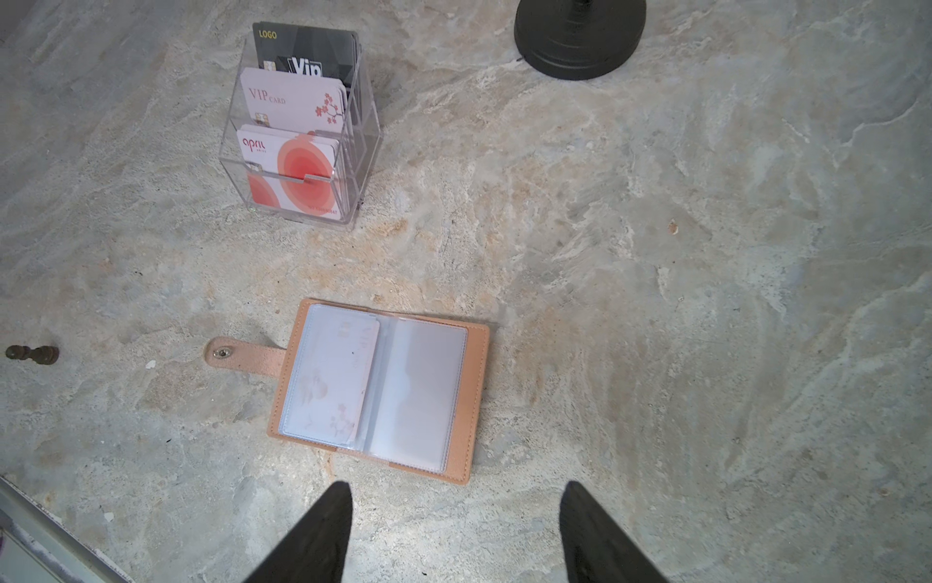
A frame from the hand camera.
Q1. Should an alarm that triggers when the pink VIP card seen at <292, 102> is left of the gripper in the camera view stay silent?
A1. No.

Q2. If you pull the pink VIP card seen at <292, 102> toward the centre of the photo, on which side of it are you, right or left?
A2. Right.

